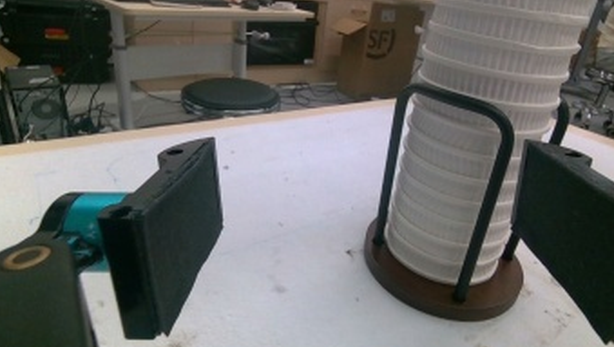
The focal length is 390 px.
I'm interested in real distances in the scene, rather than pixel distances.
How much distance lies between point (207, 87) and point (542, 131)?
121.8 centimetres

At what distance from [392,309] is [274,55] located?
272.9 centimetres

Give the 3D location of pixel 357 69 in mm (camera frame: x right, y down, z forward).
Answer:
(354, -724, 2689)

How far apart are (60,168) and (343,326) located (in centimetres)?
27.8

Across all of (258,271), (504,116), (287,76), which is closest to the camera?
(504,116)

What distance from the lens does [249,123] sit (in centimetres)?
47.6

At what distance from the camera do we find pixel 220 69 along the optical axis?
2015mm

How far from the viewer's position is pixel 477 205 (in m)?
0.21

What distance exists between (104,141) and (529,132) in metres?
0.38

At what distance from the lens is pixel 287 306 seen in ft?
0.76

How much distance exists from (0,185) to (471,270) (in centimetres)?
34.8

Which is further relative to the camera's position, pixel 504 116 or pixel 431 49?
pixel 431 49

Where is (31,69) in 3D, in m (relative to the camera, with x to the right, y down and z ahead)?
(-1.078, -0.411, 1.587)

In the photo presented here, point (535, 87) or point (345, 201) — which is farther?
point (345, 201)

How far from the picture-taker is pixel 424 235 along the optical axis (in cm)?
23.2

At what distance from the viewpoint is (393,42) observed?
2645mm

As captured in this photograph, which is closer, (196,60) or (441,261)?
(441,261)

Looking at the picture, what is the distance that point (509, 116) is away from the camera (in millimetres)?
187

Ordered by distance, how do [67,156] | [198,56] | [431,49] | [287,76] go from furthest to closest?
1. [287,76]
2. [198,56]
3. [67,156]
4. [431,49]

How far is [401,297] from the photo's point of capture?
240 millimetres

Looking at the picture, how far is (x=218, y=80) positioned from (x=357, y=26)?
1.49 metres

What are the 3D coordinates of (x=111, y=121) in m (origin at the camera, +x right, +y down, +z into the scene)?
(-0.917, -0.245, 1.895)

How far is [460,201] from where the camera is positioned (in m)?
0.21
